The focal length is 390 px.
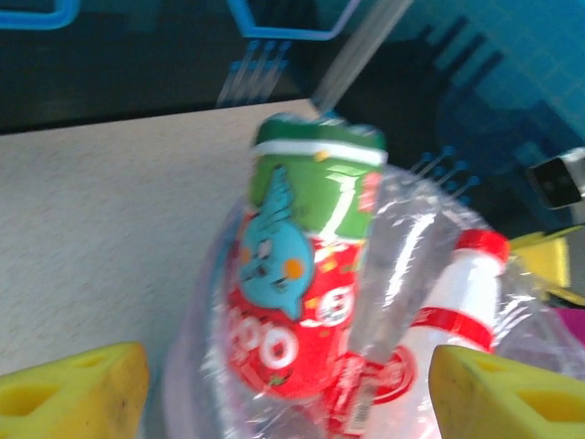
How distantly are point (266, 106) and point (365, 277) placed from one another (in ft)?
1.779

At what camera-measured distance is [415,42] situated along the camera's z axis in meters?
0.718

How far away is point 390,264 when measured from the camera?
0.976ft

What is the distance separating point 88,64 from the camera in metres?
0.465

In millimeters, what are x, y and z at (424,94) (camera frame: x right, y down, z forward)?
(249, -235, 736)

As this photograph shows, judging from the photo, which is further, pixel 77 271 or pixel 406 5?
pixel 406 5

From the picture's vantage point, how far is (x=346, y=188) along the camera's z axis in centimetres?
16.5

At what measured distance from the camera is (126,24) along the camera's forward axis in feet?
1.493

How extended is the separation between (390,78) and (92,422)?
0.805 meters

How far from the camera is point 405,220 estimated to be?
29.6 cm

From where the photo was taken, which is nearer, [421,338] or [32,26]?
[421,338]

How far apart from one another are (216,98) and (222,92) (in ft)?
0.052

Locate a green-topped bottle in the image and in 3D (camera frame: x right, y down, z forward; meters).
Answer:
[307,273], at (0.006, 0.023, 0.166)

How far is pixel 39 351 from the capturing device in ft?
1.184

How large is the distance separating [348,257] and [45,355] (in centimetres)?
34.5

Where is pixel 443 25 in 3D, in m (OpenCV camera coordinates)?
(0.262, -0.338, 0.677)

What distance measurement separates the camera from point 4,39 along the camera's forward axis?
15.16 inches

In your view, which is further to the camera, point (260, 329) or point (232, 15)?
point (232, 15)
